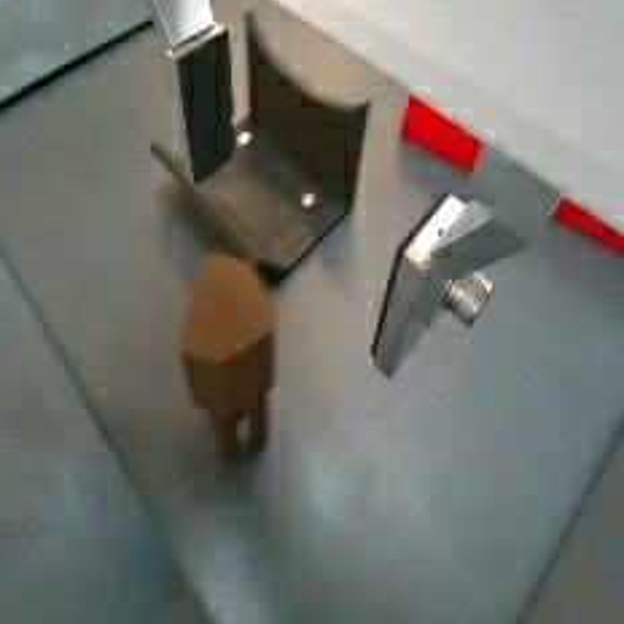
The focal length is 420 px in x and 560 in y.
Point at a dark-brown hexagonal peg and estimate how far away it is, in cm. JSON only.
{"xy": [227, 334], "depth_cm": 17.2}
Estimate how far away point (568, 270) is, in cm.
31.0
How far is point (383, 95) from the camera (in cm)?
39.9
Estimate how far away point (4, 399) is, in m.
0.22
